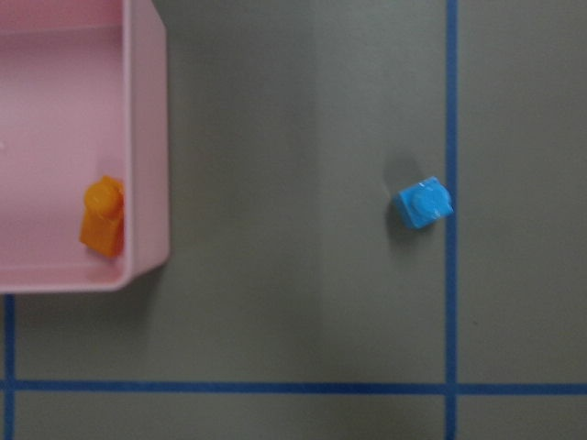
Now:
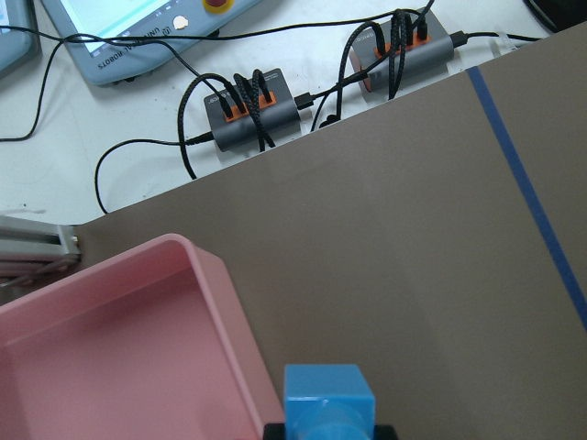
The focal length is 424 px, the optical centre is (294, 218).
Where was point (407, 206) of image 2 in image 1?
[341, 37]
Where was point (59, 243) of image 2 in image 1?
out of view
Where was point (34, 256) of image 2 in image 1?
out of view
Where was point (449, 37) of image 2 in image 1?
out of view
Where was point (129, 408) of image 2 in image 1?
[40, 124]
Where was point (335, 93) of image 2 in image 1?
out of view
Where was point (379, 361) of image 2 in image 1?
[265, 158]
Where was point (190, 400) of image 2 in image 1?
[94, 134]
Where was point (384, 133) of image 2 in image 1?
out of view
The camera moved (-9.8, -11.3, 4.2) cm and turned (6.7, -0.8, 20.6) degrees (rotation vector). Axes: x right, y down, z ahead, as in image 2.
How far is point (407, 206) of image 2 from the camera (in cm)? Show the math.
In image 1: (341, 37)
Lens distortion: small
With the camera's turn undone = (341, 37) rotated by (-6.7, 0.8, -20.6) degrees = (289, 86)
Shift in y = 86 - 206 = -120 px
Pixels from centre = 86 - 218 = -132 px
Depth = (focal length * move down - pixels from centre * move ahead) / shift = (424 * (-11.3) - (-132) * 4.2) / (-120) = (-4791.2 - (-554.4)) / (-120) = -4236.8 / (-120) = 35.3 cm
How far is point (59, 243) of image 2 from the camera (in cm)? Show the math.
In image 1: out of view, so can't triangulate
Estimated depth ~ 35.4 cm
